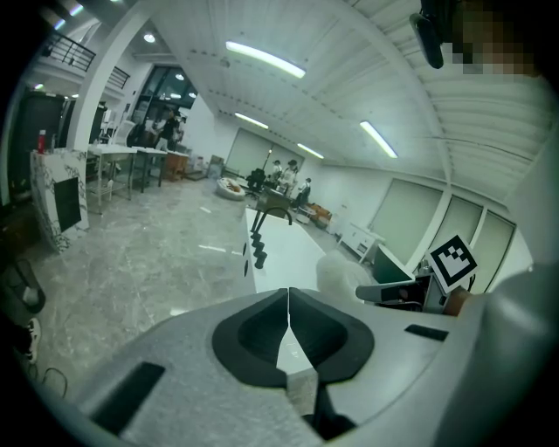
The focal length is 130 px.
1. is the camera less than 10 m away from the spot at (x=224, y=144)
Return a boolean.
True
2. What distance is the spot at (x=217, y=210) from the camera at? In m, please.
It's about 2.441 m away.
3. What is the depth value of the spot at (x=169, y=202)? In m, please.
Its depth is about 1.871 m.
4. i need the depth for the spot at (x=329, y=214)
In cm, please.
I'd say 499.4 cm.
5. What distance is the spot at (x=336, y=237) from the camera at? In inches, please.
The camera is 169.9 in from the spot at (x=336, y=237).
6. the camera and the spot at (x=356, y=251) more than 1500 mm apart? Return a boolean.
True
